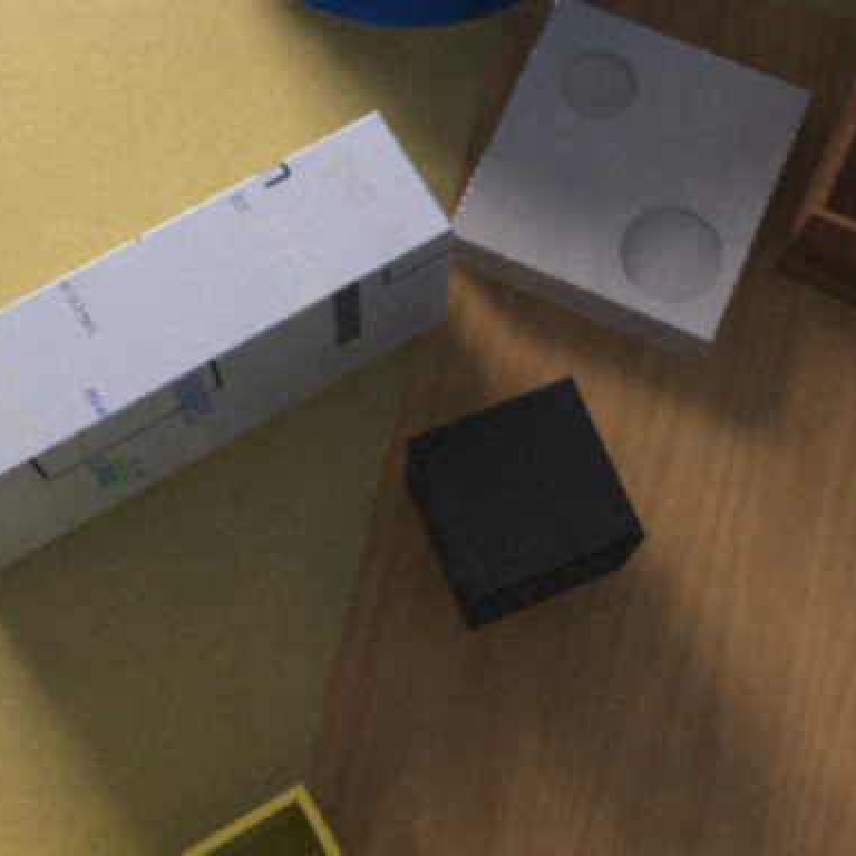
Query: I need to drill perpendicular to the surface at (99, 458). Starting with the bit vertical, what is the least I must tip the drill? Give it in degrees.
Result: Approximately 90 degrees.
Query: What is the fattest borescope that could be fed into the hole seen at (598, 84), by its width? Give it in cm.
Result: Approximately 2.4 centimeters.
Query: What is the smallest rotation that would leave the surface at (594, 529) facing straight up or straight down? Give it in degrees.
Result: Approximately 0 degrees.
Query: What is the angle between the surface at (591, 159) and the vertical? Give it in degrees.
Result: Approximately 90 degrees.
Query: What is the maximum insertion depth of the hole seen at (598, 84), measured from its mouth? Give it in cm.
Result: Approximately 0.6 centimeters.
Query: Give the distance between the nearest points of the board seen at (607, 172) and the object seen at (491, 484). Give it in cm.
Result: Approximately 3.5 centimeters.
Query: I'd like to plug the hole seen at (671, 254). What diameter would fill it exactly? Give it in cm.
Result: Approximately 3.1 centimeters.
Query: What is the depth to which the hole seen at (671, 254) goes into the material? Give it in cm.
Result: Approximately 0.3 centimeters.
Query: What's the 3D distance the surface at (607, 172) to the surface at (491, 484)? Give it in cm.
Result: Approximately 11.5 centimeters.
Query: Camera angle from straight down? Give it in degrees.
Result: Approximately 16 degrees.
